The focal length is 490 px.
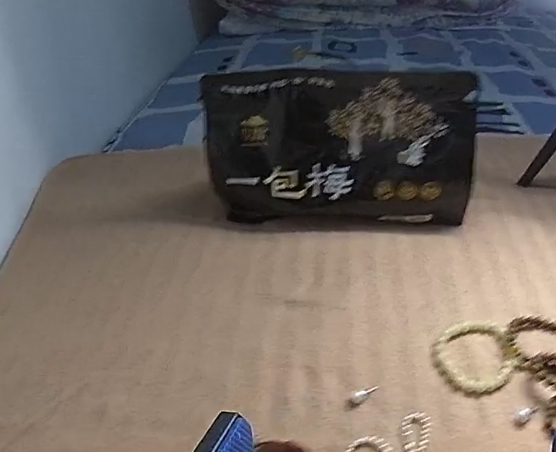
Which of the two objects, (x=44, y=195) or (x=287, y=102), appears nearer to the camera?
(x=287, y=102)

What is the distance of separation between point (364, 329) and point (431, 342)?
0.05 m

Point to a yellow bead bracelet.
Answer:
(470, 357)

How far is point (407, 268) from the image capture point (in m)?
0.39

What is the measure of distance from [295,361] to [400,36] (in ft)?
2.82

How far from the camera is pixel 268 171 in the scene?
436mm

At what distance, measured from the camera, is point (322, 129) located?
0.41m

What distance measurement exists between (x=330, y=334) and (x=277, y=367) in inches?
1.82

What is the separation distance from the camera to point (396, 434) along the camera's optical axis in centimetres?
27.3

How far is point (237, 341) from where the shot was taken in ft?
1.16

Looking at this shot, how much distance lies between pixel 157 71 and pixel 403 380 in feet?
2.62

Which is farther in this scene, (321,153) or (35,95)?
(35,95)

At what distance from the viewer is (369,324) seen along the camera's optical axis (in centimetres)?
34.8

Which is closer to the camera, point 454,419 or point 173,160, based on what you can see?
point 454,419

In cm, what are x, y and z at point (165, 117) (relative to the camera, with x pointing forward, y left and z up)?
(75.9, 18.3, 17.3)

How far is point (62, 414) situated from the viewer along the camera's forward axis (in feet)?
1.04

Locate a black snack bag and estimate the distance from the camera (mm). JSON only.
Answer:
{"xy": [344, 147], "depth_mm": 413}

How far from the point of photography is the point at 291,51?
3.121 feet

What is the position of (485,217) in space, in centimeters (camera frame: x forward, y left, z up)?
(43.7, -19.5, 1.1)
